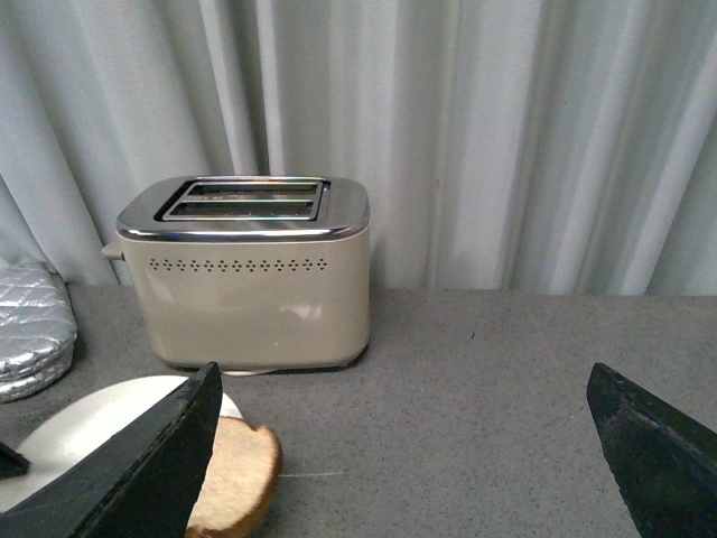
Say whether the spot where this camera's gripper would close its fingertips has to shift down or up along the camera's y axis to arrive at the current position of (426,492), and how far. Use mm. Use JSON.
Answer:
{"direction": "down", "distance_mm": 163}

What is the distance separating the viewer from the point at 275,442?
0.330 metres

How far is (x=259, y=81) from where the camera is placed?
0.554 metres

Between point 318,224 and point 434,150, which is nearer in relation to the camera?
point 318,224

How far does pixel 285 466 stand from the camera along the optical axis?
1.309 ft

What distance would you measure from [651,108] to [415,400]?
46.2cm

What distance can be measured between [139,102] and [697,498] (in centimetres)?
60.2

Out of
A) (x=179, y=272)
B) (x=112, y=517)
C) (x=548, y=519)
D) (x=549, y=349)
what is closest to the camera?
(x=112, y=517)

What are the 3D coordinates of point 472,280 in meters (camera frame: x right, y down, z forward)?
(0.169, 0.009, 0.667)

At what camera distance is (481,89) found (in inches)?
21.00

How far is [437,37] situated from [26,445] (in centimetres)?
60.3

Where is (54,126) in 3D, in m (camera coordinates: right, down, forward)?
(-0.391, -0.191, 0.567)

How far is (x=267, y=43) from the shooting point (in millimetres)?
510

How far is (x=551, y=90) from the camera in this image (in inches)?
21.81

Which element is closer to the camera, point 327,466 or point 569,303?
point 327,466

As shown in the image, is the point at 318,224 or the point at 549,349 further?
the point at 549,349

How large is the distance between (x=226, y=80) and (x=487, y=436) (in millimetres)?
487

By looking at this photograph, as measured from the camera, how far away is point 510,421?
442 mm

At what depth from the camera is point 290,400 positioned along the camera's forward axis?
0.468 meters

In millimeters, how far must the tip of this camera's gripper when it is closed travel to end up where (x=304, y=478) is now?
333

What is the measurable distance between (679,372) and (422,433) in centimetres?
31.4

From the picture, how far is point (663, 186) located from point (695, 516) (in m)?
0.618

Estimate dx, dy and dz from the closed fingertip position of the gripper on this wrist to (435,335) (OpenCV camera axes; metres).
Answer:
(0.088, 0.054, 0.461)

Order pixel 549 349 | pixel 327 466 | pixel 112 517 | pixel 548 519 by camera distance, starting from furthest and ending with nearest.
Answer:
pixel 549 349 > pixel 327 466 > pixel 548 519 > pixel 112 517

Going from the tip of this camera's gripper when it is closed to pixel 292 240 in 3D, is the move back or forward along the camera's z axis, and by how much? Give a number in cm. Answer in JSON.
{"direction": "forward", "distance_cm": 30.7}

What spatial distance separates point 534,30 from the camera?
47.4cm

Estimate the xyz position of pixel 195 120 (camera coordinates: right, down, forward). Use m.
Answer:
(-0.207, -0.195, 0.563)
